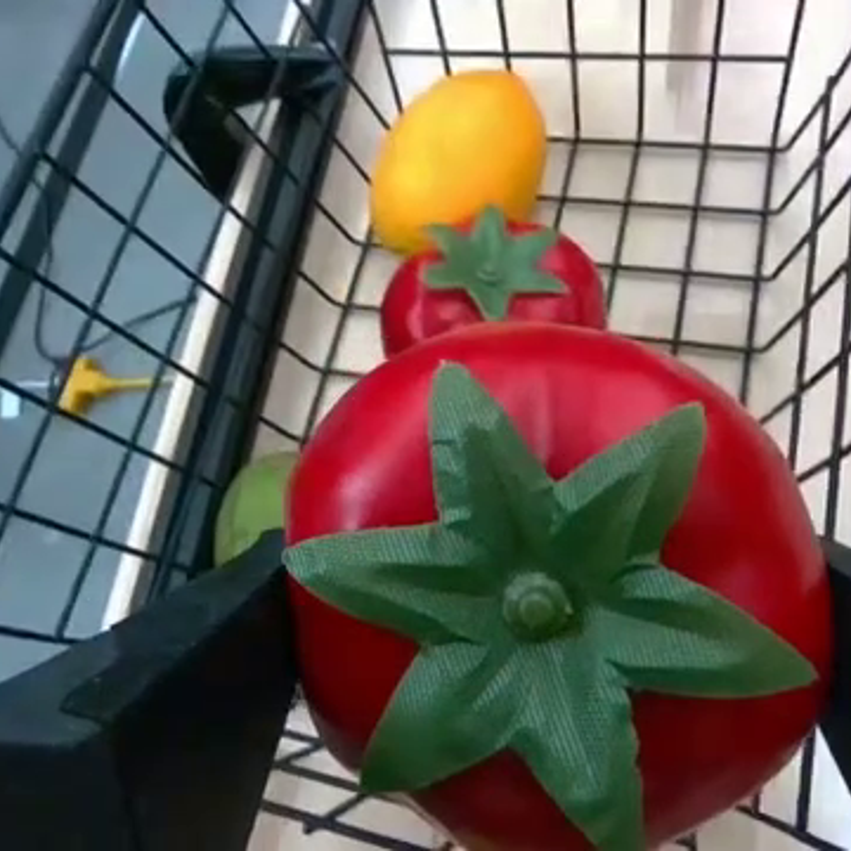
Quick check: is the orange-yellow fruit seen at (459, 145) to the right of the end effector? Nope.
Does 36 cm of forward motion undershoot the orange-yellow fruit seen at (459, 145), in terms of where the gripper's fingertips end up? Nope.
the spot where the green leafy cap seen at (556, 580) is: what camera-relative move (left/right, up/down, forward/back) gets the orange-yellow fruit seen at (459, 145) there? Right by 1.4 cm, down by 10.9 cm, back by 17.3 cm.
